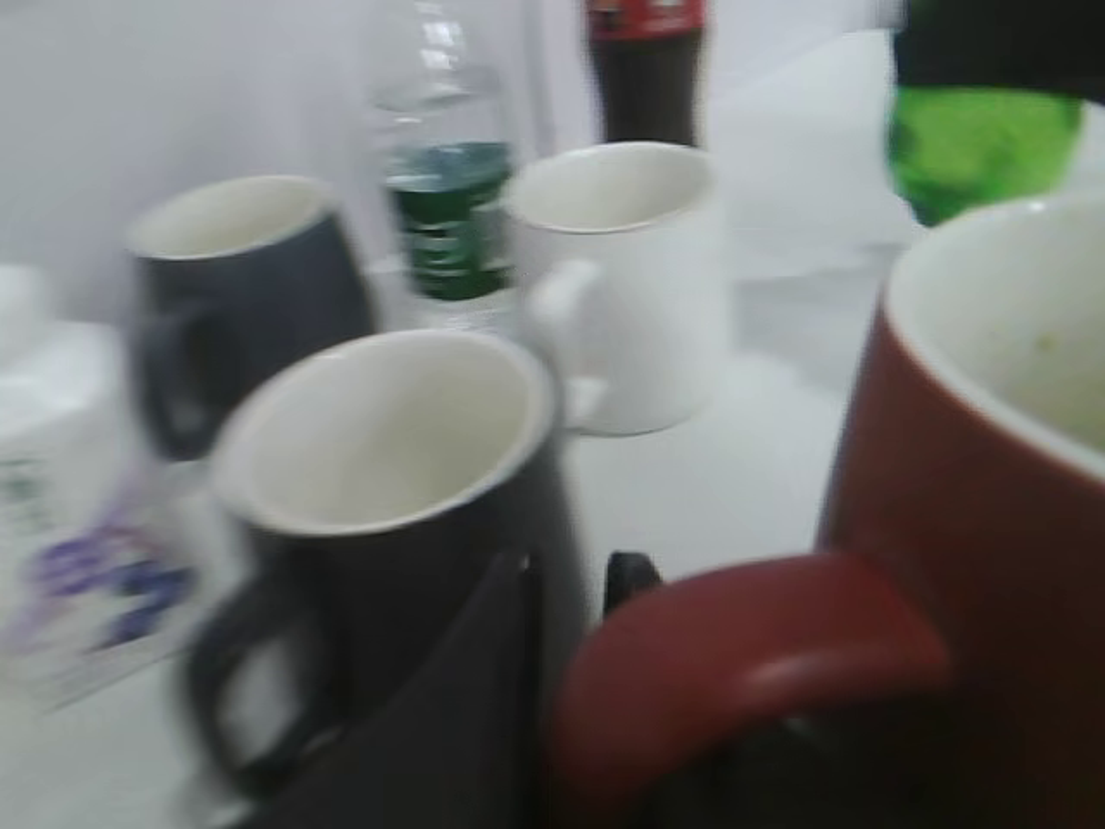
how far and which way, in camera directions (left/right, up/down, forward/back), is the squat dark red ceramic cup at x=945, y=608 from the black mug at x=254, y=285?
14.0 cm right, 5.5 cm down, 23.5 cm back
The white mug at x=596, y=266 is the destination. Which way should the squat dark red ceramic cup at x=945, y=608 be pushed: left or right?
Left
Horizontal position check: is the black mug at x=254, y=285 right or left of the cola bottle at x=646, y=42 in the image?
Left
With the cola bottle at x=646, y=42 as the fixed target, is the squat dark red ceramic cup at x=945, y=608 moved down or up in the image?
Up
On screen, is the cola bottle at x=646, y=42 positioned down or up compared with the white mug at x=596, y=266?
Up
Is the squat dark red ceramic cup at x=945, y=608 at a smaller or larger distance from the camera than the cola bottle at x=646, y=42? Say closer or farther.
Closer
